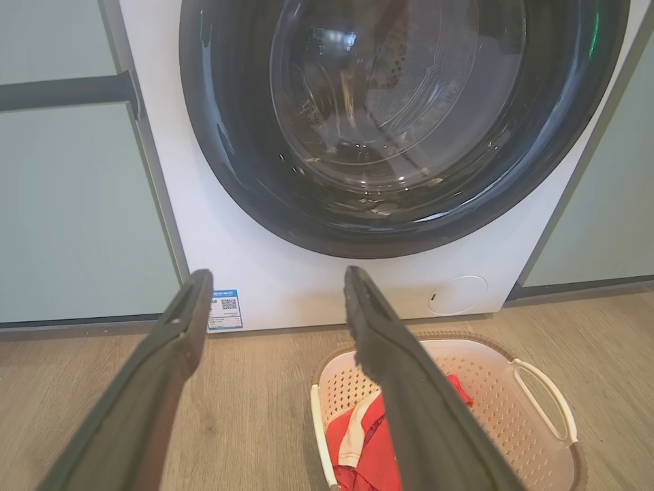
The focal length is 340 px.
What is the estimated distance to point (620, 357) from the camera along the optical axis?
0.694m

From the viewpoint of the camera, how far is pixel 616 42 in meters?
0.377

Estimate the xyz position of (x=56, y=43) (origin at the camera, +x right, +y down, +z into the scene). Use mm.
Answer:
(-288, -218, 310)

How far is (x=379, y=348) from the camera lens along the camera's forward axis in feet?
0.276

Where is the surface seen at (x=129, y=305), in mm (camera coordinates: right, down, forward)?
(-363, 112, 577)

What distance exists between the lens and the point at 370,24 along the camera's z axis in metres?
0.385

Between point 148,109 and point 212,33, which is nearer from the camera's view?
point 212,33

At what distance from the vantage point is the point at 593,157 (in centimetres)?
54.2

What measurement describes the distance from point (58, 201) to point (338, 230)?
40.2 cm

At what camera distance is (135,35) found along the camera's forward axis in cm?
31.8

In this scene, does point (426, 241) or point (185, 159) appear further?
point (426, 241)

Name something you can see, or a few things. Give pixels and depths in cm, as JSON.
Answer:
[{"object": "basket", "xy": [490, 382], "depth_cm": 52.5}]

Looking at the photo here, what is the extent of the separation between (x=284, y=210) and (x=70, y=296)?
42.7 centimetres

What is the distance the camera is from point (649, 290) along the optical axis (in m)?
0.854

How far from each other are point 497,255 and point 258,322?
0.449 metres

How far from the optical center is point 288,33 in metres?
0.361

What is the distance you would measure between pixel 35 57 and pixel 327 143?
356 mm

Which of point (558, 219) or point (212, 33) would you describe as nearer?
point (212, 33)
